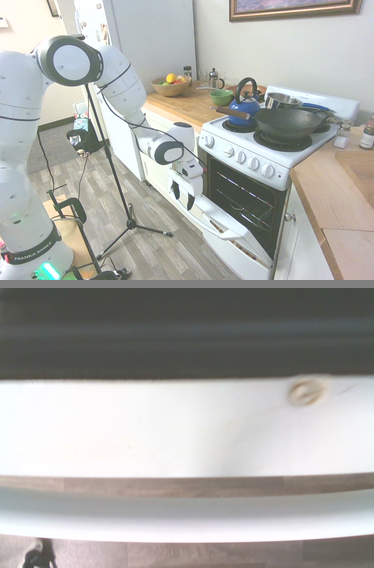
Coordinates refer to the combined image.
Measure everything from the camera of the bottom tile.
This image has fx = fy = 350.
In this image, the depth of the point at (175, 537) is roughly 0.192 m.
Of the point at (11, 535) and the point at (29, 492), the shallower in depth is the point at (29, 492).
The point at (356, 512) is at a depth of 0.196 m.
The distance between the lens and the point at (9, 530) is 0.192 m.
